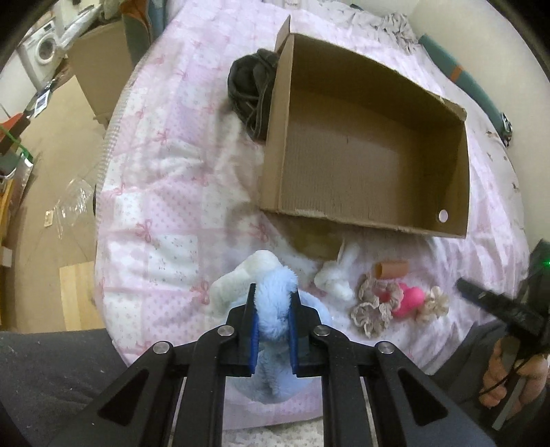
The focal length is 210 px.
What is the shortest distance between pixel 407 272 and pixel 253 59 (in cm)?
37.8

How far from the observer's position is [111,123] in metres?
0.25

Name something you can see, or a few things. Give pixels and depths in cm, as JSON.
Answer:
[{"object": "white plush", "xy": [335, 280], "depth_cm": 20.3}, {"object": "empty cardboard box", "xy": [371, 151], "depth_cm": 27.0}, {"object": "bed", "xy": [165, 193], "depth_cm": 20.8}, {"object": "fluffy light-blue plush", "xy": [275, 303], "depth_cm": 10.2}]

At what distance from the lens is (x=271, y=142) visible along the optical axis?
201 millimetres

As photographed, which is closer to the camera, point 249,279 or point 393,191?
point 249,279

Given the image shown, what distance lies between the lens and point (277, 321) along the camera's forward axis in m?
0.10

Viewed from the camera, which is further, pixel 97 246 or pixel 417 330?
pixel 417 330

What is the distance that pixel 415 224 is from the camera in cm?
28.7

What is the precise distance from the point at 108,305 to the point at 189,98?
30.1cm

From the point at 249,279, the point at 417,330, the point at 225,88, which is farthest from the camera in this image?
the point at 225,88

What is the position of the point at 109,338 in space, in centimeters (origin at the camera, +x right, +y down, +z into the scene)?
(-18.5, 11.8, 16.5)

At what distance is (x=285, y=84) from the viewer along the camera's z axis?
14.8 cm

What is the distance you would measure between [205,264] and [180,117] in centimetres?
20.0

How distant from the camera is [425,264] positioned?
0.26 m

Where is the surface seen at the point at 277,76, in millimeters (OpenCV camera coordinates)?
(6, -177, 192)

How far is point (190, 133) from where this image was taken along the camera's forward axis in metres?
0.24

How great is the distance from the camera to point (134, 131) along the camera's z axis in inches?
9.28

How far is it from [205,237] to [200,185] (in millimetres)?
60
